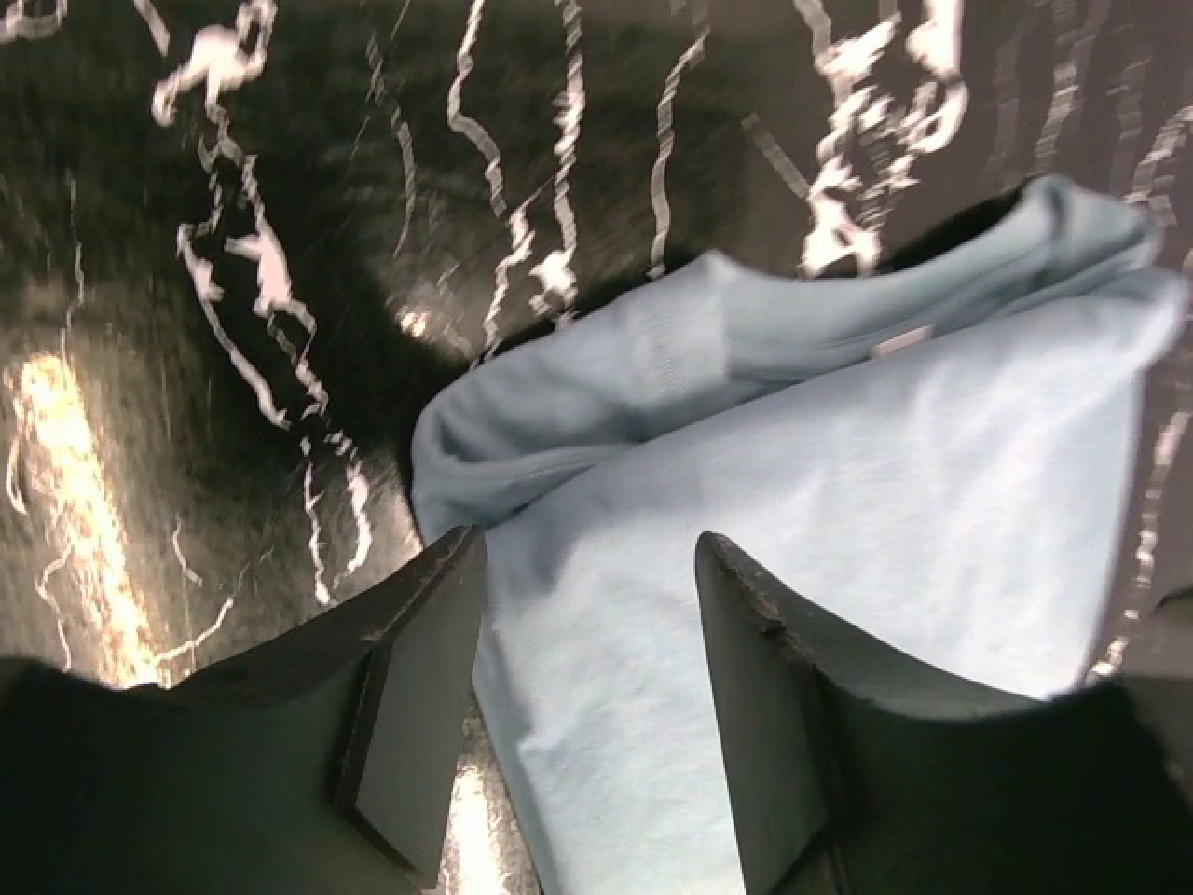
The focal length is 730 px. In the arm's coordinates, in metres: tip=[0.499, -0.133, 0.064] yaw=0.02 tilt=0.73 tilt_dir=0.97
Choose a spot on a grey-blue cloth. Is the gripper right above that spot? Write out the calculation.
Grey-blue cloth: at (914, 437)
Where the gripper would land: (520, 492)
Offset right in the picture ≈ 0.113 m
Offset up in the picture ≈ 0.008 m
Picture right, in the arm's axes = (cos(yaw), sin(yaw)) = (cos(0.02), sin(0.02)) = (1.000, 0.020)
Picture up, in the arm's axes = (-sin(yaw), cos(yaw)) = (-0.020, 1.000)
Move = offset right * picture right + offset up * picture up = 0.113 * (1.000, 0.020) + 0.008 * (-0.020, 1.000) = (0.113, 0.010) m
Goal = tip + move = (0.499, -0.133) + (0.113, 0.010) = (0.612, -0.123) m
Length of the move = sqrt(0.113^2 + 0.010^2) = 0.113 m
Lined up (within 0.02 m)? 0.113 >= 0.02, so no
